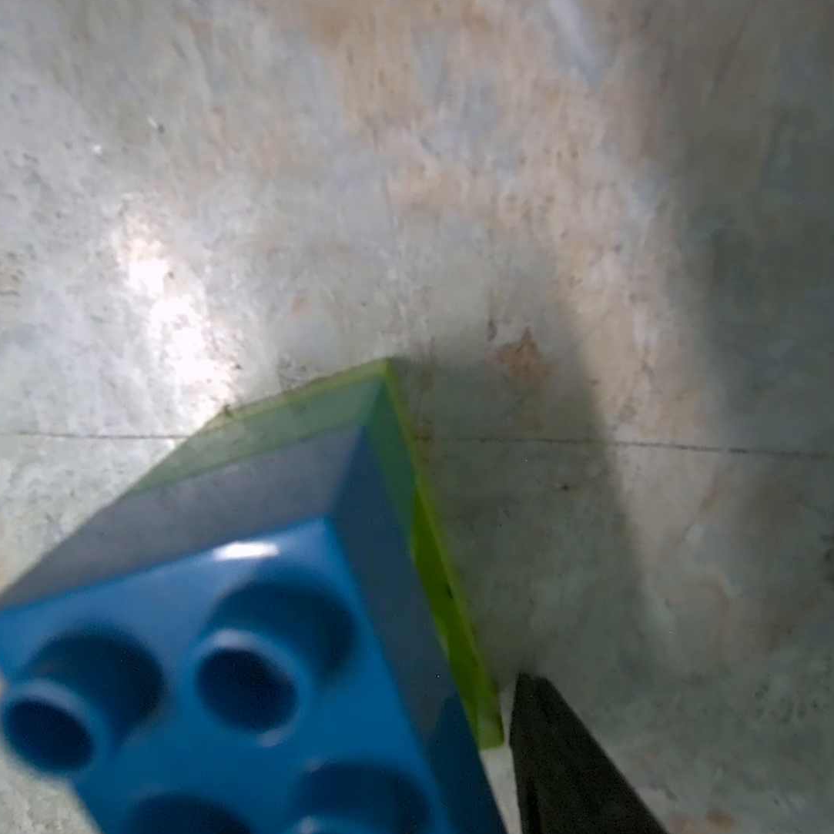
wrist-cam TCP alignment to the dark-blue studded plastic brick (inches; use signs: + is left and up): 0.4, 1.8
camera-to-dark-blue studded plastic brick distance (inches): 1.8
